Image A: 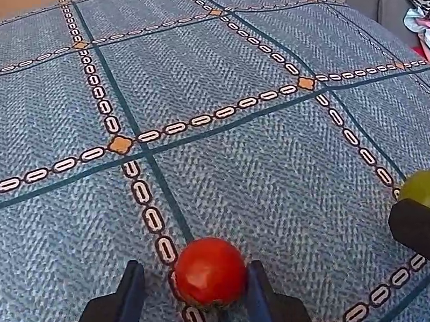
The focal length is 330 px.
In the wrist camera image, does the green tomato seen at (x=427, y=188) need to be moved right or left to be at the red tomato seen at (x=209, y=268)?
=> left
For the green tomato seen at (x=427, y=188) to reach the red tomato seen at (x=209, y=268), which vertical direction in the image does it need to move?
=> down
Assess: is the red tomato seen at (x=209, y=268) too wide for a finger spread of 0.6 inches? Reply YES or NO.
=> YES
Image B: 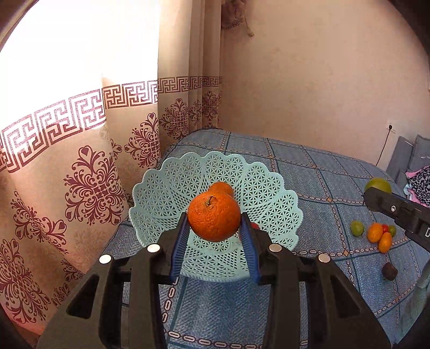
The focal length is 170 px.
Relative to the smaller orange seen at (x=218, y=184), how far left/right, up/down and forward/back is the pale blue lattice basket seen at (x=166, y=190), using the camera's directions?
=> left: 3.1 inches, down: 0.4 inches, back: 0.2 inches
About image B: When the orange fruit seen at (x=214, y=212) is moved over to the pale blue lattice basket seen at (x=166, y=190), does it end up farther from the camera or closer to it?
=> farther
